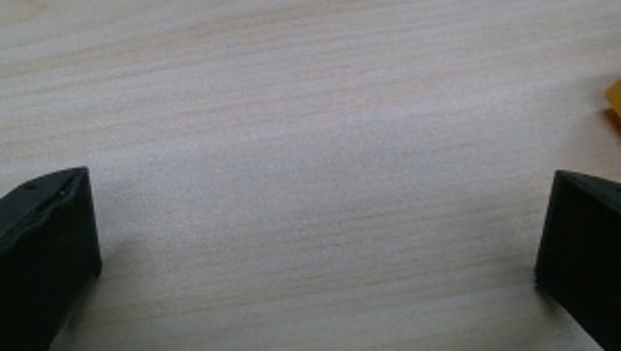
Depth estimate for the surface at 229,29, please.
125 millimetres

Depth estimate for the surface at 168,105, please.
114 millimetres

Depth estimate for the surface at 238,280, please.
97 millimetres

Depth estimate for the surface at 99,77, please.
116 millimetres

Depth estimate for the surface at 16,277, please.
61 millimetres

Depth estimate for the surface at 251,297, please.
95 millimetres

